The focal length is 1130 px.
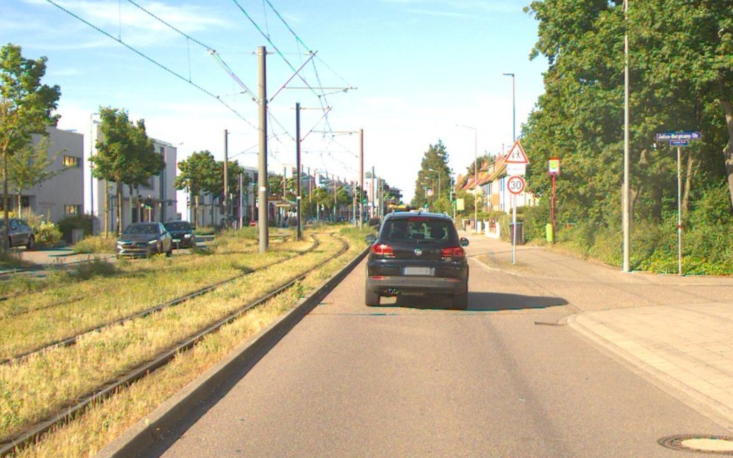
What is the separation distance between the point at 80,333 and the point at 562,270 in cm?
1931

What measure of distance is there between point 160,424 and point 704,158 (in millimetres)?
31783

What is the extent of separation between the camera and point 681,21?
29794 mm

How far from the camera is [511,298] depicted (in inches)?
912

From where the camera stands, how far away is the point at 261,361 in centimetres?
1234

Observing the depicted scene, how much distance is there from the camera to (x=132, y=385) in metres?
10.1

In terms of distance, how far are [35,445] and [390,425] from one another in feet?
8.38

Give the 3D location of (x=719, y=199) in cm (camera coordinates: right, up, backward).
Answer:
(1040, 83, -3248)

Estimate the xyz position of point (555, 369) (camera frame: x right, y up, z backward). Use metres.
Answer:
(2.04, -1.45, -12.05)

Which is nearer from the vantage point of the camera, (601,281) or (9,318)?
(9,318)

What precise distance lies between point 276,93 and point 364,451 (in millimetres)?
33777

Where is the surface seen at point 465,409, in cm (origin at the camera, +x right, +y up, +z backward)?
(84, -145, -947)

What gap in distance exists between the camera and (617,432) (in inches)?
332

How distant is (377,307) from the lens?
19.8m

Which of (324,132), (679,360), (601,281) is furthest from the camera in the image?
(324,132)

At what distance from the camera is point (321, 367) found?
11.9 meters

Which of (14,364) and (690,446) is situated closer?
(690,446)

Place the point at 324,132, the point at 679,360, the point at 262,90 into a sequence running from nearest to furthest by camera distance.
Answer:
the point at 679,360 < the point at 262,90 < the point at 324,132

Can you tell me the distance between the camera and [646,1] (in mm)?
29743

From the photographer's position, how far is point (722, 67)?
1158 inches

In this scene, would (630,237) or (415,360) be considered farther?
(630,237)

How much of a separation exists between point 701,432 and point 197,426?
3787 mm

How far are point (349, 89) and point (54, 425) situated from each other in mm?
33102
